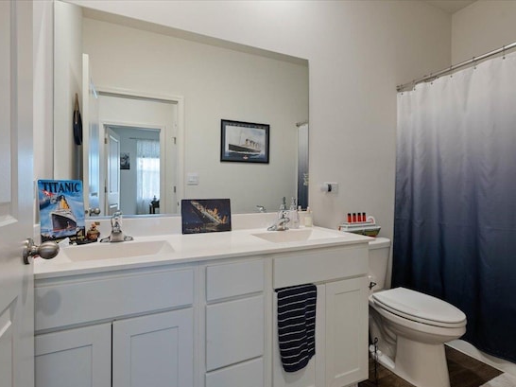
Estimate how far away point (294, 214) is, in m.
1.875
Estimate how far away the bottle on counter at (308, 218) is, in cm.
191.6
